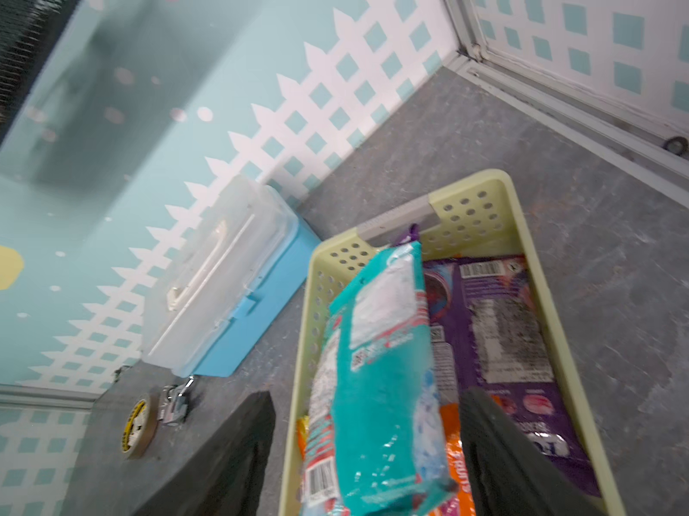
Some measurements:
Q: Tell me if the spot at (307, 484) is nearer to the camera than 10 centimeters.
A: no
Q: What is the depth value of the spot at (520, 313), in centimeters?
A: approximately 21.8 centimeters
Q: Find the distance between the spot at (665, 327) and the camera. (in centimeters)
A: approximately 18.0 centimeters
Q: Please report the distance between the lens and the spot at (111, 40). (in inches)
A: approximately 15.5 inches
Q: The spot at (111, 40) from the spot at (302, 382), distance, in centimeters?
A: approximately 47.5 centimeters
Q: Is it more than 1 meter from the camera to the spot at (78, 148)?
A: no
